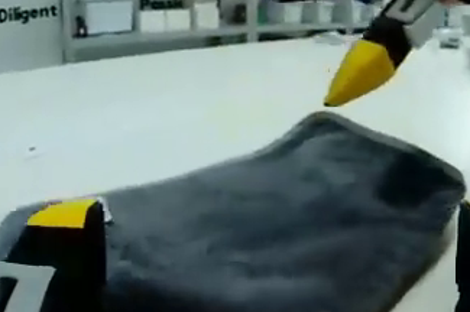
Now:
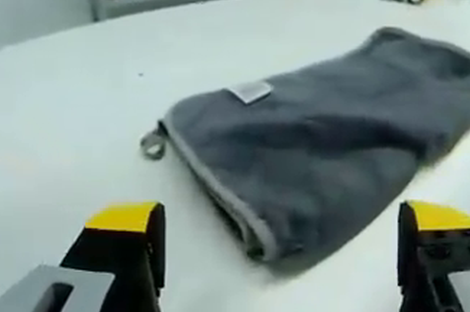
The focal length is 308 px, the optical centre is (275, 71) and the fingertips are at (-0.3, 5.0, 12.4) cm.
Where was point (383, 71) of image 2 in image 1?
[300, 187]
